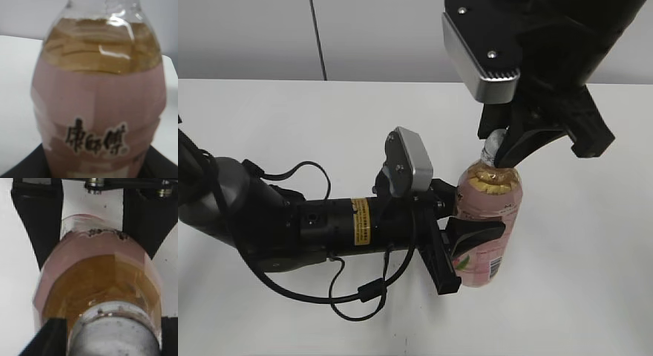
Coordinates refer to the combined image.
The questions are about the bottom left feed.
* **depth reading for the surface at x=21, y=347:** 13 in
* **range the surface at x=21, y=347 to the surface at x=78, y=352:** 9 in
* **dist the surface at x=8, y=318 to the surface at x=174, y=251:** 6 in
